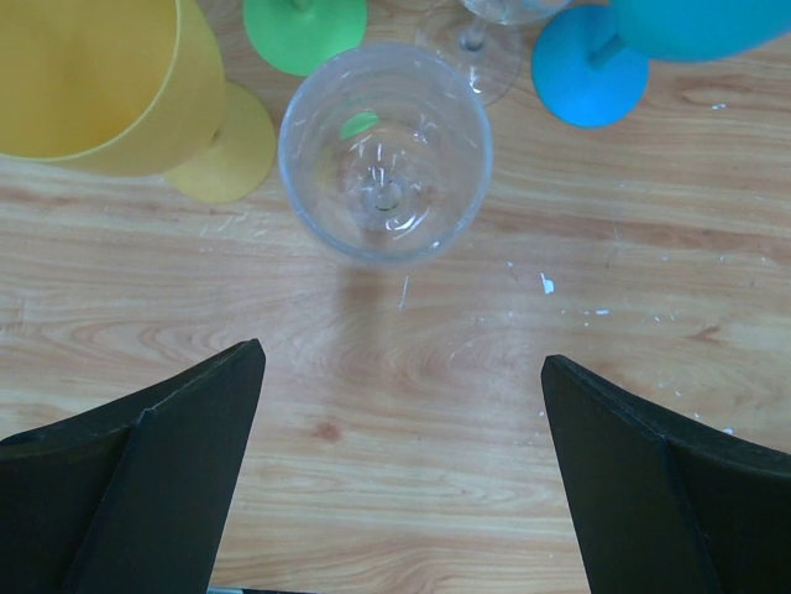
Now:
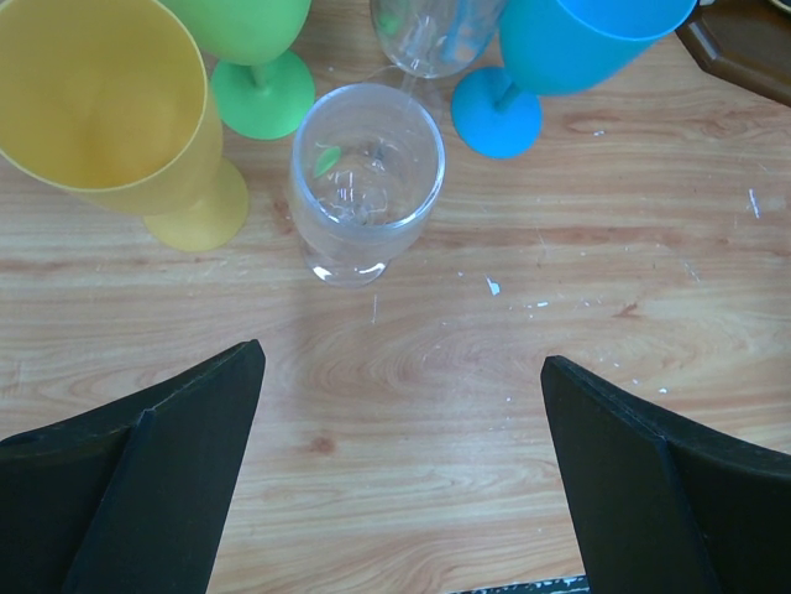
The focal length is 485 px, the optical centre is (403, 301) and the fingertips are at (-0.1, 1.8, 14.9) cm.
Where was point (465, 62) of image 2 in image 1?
[552, 9]
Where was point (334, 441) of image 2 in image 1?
[340, 429]
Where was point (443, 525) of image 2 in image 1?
[445, 533]
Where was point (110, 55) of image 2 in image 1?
out of view
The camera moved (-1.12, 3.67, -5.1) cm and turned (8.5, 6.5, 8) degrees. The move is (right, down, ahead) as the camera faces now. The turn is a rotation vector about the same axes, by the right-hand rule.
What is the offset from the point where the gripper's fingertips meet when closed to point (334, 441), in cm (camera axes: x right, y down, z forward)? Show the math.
Same point in image 1: (340, 429)
Lens distortion: small
With the camera's turn undone = (340, 429) rotated by (-8.5, -6.5, -8) degrees = (303, 525)
Shift in y = 525 − 441 = 84 px
Pixels from centre = 525 − 301 = 224 px
Depth = (focal length × move down − pixels from centre × move ahead) ÷ shift = (485 × 3.67 − 224 × (-5.1)) ÷ 84 = (1779.95 − (-1142.4)) ÷ 84 = 2922.35 ÷ 84 = 34.8 cm
Right of the camera = (x − centre x) × depth ÷ focal length = (334 − 403) × 34.8 ÷ 485 = -5.0 cm
Down from the camera = (y − centre y) × depth ÷ focal length = (441 − 301) × 34.8 ÷ 485 = 10.0 cm
From the fingertips = (right, down, depth) − fingertips = (-5.0, 10.0, 34.8) − (-0.1, 1.8, 14.9) = (-4.9, 8.2, 19.9) cm
Between the fingers? no
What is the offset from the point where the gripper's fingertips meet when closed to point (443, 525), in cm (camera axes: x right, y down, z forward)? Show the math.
Same point in image 1: (445, 533)
Lens distortion: small
With the camera's turn undone = (445, 533) rotated by (-8.5, -6.5, -8) degrees = (431, 621)
Shift in y = 621 − 525 = 96 px
Pixels from centre = 621 − 301 = 320 px
Depth = (focal length × move down − pixels from centre × move ahead) ÷ shift = (485 × 3.67 − 320 × (-5.1)) ÷ 96 = (1779.95 − (-1632)) ÷ 96 = 3411.95 ÷ 96 = 35.5 cm
Right of the camera = (x − centre x) × depth ÷ focal length = (443 − 403) × 35.5 ÷ 485 = 2.9 cm
Down from the camera = (y − centre y) × depth ÷ focal length = (525 − 301) × 35.5 ÷ 485 = 16.4 cm
From the fingertips = (right, down, depth) − fingertips = (2.9, 16.4, 35.5) − (-0.1, 1.8, 14.9) = (3.0, 14.6, 20.6) cm
Between the fingers? no
